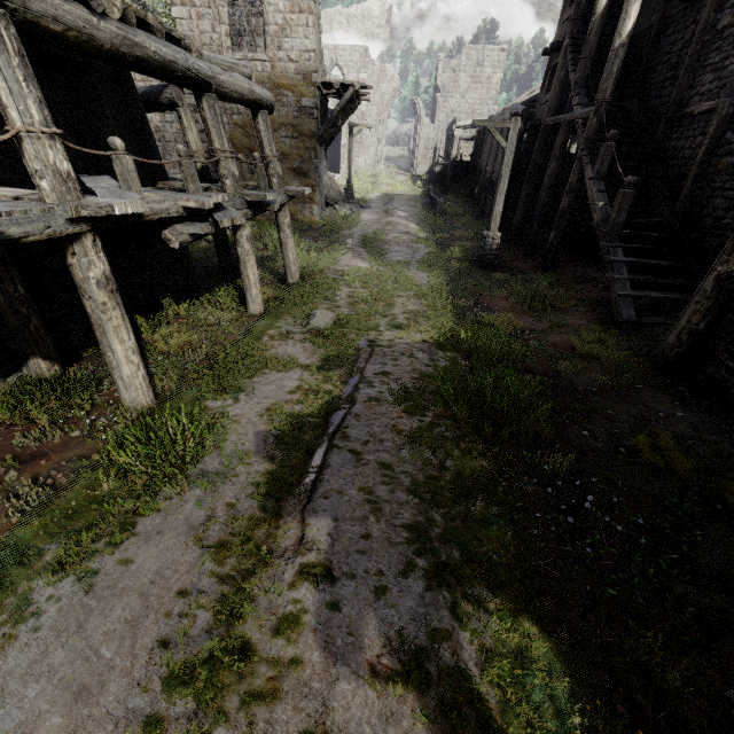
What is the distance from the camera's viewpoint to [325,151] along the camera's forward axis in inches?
869

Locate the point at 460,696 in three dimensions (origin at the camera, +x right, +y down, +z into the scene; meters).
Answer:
(0.65, 2.29, 2.55)

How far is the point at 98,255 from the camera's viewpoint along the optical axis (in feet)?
15.6

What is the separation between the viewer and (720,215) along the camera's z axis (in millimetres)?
9203

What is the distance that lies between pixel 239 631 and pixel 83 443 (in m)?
3.70

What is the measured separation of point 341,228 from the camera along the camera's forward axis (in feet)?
61.7

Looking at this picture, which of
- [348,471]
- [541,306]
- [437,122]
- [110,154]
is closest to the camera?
[348,471]

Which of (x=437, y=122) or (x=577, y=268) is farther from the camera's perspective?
(x=437, y=122)

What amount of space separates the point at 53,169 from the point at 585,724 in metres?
7.17

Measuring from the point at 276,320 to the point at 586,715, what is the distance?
312 inches

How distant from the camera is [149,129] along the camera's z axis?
8.30 m

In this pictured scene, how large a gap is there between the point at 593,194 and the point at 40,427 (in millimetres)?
14074

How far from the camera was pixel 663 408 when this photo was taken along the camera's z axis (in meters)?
6.09

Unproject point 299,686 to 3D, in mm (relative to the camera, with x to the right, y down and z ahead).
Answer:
(-469, 2234, 2566)

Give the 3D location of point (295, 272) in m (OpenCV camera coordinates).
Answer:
(-2.22, -2.93, 11.37)

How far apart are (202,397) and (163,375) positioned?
1.51 meters

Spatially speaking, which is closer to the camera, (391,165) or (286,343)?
(286,343)

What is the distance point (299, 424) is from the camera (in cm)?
513

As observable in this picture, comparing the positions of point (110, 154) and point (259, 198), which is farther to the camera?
point (259, 198)

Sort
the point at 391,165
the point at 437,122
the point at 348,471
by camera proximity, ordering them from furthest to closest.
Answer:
the point at 391,165 → the point at 437,122 → the point at 348,471

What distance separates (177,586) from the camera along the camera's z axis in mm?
3111

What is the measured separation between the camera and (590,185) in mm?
11273

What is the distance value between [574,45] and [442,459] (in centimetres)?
1777
